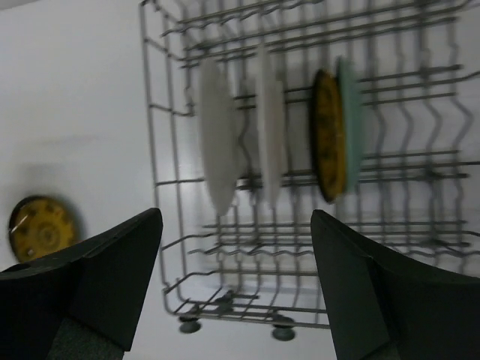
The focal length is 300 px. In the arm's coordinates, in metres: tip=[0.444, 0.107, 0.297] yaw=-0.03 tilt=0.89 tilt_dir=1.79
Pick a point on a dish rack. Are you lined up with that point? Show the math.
Dish rack: pixel (154, 142)
Spot straight below the gripper: (300, 188)
Offset right in the image: about -0.230 m
Offset up in the image: about 0.069 m
Image right, in the arm's axes = (cos(yaw), sin(yaw)) = (cos(-0.03), sin(-0.03)) = (1.000, -0.030)
Image up, in the arm's axes = (-sin(yaw), cos(yaw)) = (0.030, 1.000)
Move = offset right * image right + offset up * image up = -0.230 * (1.000, -0.030) + 0.069 * (0.030, 1.000) = (-0.228, 0.076) m
New position = tip + move = (0.444, 0.107) + (-0.228, 0.076) = (0.216, 0.183) m
Distance to move = sqrt((-0.228)^2 + 0.076^2) = 0.240 m
Lined up (within 0.02 m)? 0.240 >= 0.02, so no
